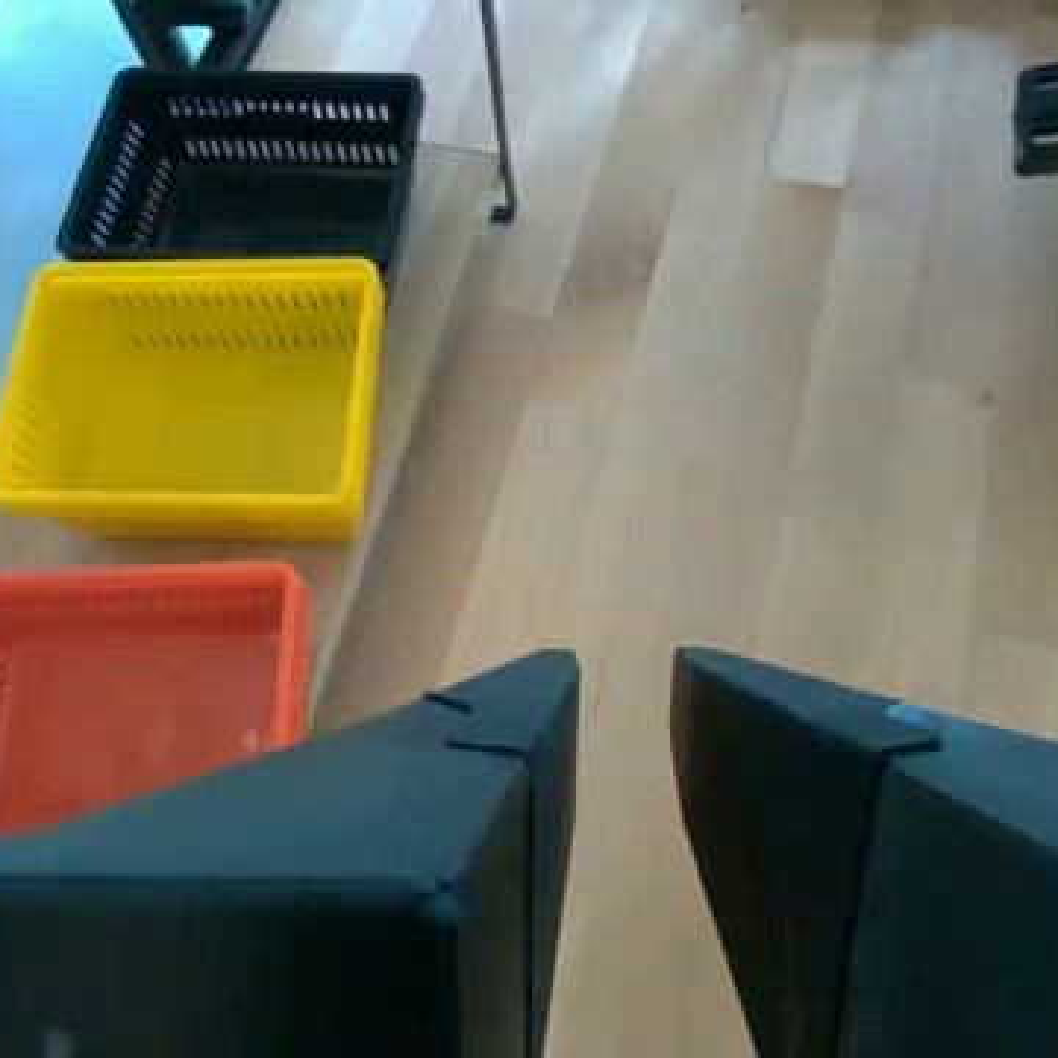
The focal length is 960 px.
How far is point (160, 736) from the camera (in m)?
0.389
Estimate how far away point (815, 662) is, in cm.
44.4
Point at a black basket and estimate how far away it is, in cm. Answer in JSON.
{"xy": [245, 163], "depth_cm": 51.1}
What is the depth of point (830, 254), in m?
0.530
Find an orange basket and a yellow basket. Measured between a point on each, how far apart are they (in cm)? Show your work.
Orange basket: at (80, 686), depth ≈ 39.7 cm
Yellow basket: at (192, 377), depth ≈ 45.3 cm
Gap across the image ≈ 14.1 cm
Depth gap = 45.3 - 39.7 = 5.6 cm
Distance = sqrt(gap across the image^2 + depth gap^2) = sqrt(14.1^2 + 5.6^2) = 15.2 cm
